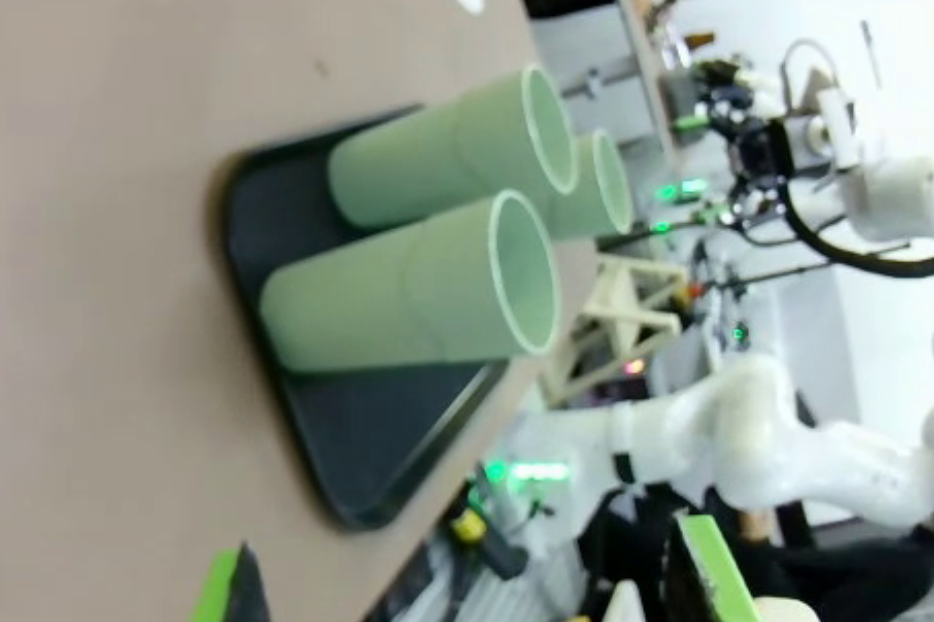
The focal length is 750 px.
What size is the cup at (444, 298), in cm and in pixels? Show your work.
True size ≈ 16.9 cm
Opposite edges: (279, 355), (554, 261)
Apparent size = √((554 - 279)² + (355 - 261)²) = 291 px
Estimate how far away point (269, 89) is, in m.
0.49
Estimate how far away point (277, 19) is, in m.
0.52
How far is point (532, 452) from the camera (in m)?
1.00
